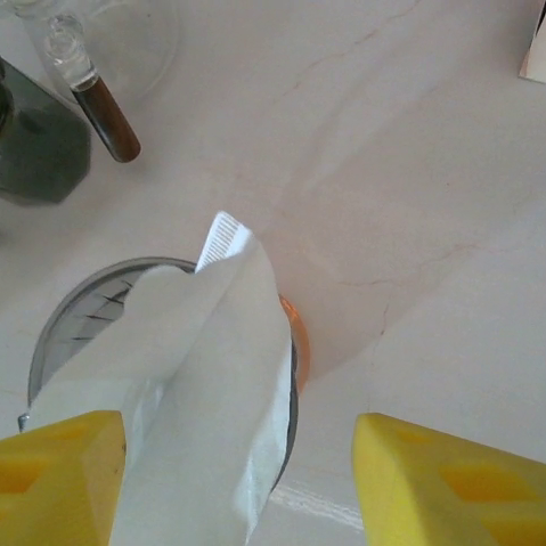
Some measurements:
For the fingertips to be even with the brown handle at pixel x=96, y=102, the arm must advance two hundred twenty-six millimetres.
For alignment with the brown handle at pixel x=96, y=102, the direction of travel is left.
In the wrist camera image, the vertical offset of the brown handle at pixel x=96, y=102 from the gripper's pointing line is forty-three millimetres up.
